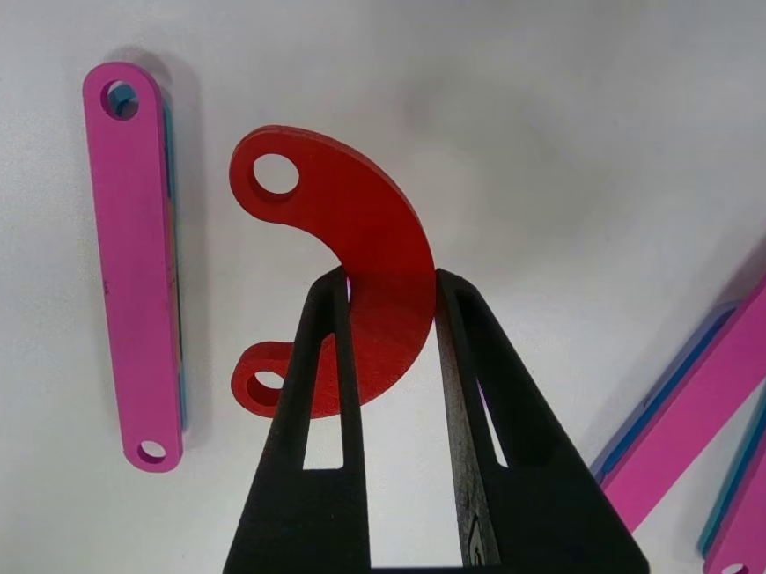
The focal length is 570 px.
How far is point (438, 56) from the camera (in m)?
0.148
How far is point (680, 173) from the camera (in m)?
0.158
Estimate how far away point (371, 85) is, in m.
0.152
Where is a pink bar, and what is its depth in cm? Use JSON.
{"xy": [125, 142], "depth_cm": 15.0}
